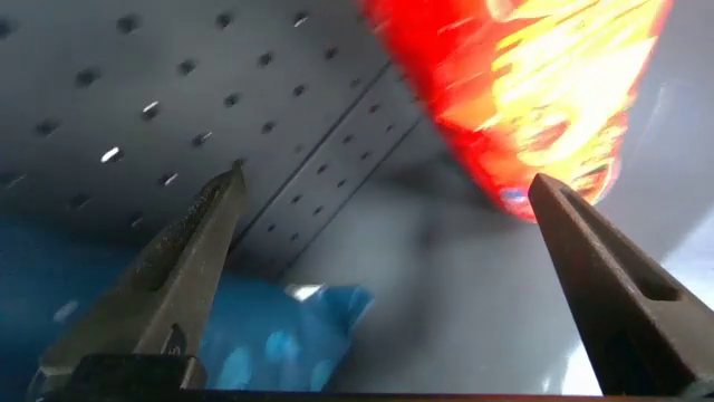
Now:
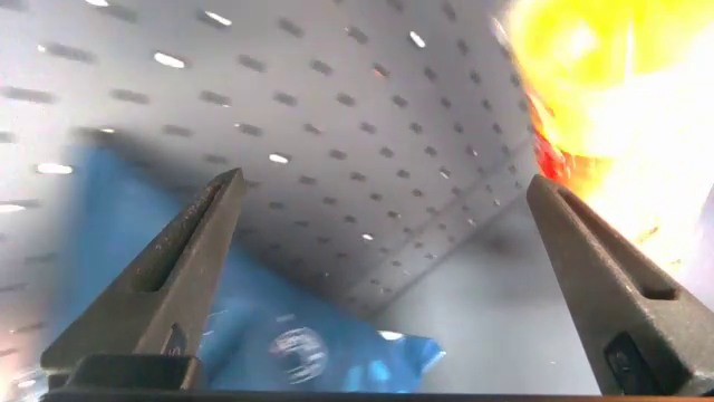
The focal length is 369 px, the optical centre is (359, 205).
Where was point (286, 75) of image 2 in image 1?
out of view
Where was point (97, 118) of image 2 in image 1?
out of view
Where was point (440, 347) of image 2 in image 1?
[369, 295]
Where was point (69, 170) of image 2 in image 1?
out of view
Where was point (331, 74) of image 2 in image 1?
out of view
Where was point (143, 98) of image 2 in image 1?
out of view
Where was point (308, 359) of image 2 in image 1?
hidden
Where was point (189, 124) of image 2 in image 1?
out of view
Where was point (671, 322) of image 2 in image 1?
on the gripper
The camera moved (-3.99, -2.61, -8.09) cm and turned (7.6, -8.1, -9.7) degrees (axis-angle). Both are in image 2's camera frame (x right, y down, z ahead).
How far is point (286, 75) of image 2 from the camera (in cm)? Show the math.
Match in image 1: out of view, so can't triangulate
Depth ≈ 20.1 cm
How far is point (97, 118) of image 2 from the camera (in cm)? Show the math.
Match in image 1: out of view, so can't triangulate
Depth ≈ 17.3 cm
